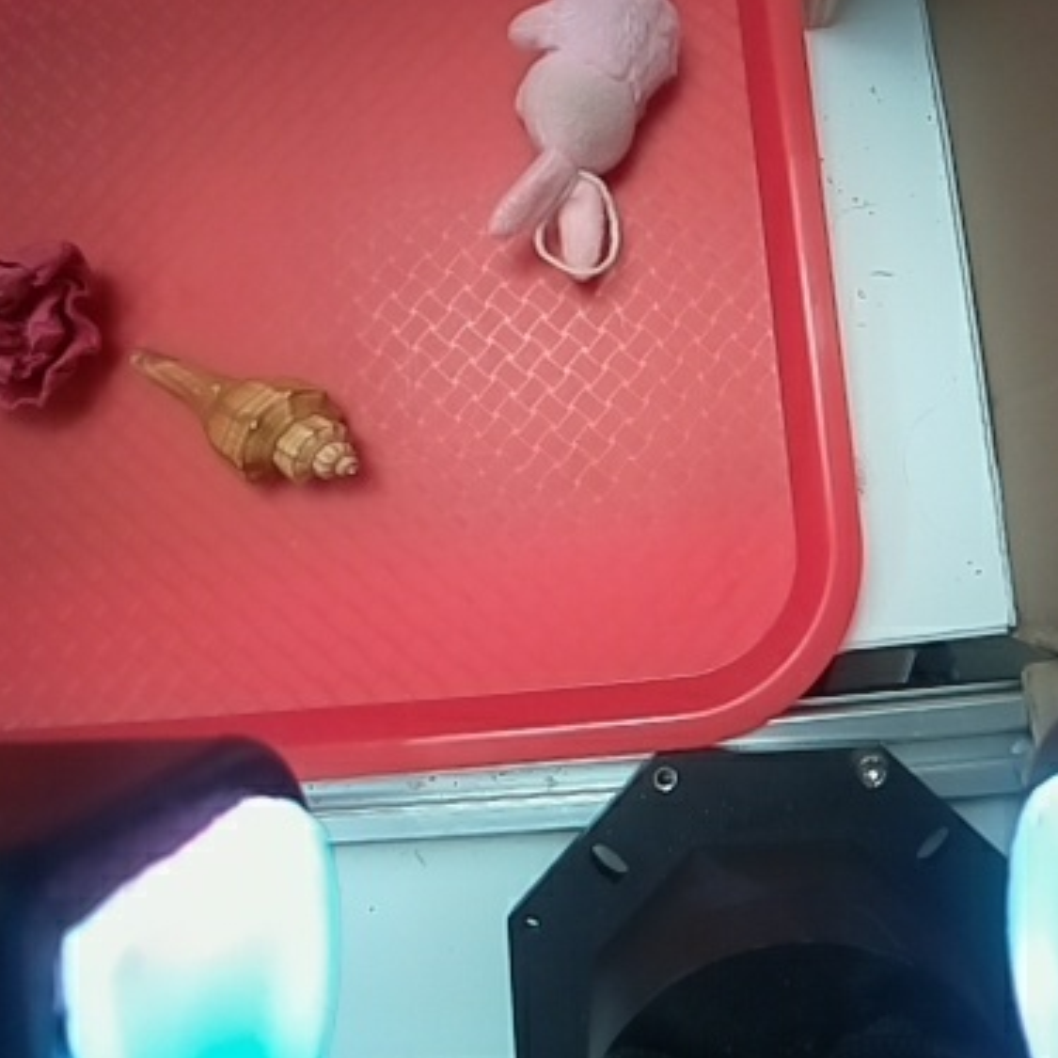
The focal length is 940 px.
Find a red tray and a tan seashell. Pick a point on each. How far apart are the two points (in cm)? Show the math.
Red tray: at (816, 472), depth ≈ 28.8 cm
Tan seashell: at (269, 424), depth ≈ 27.9 cm
Offset in the image plane ≈ 16.7 cm
Depth offset = 28.8 − 27.9 = 0.9 cm
Total distance = √(offset in the image plane² + depth offset²) = √(16.7² + 0.9²) = 16.7 cm
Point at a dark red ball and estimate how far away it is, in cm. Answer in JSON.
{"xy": [1, 317], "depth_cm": 28.7}
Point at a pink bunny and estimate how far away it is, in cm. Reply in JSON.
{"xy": [591, 86], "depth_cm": 27.6}
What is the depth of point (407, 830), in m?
0.296
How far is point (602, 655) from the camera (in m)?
0.295
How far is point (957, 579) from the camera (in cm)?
29.8
